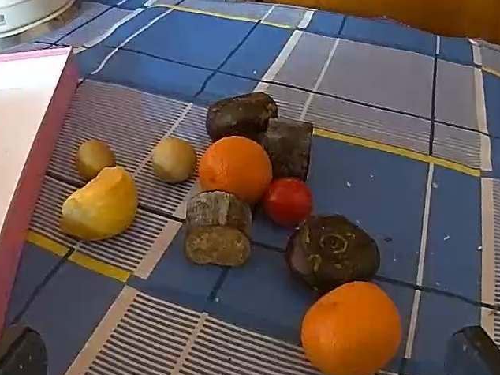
Operator: If a flashlight at the small red fruit at 287,200 were aimed straight at the yellow fruit at 103,208, which way across the photo would its beam point, right or left?
Robot: left
Operator: Which is nearer the left edge of the frame, the small red fruit at 287,200 or the yellow fruit at 103,208?
Robot: the yellow fruit
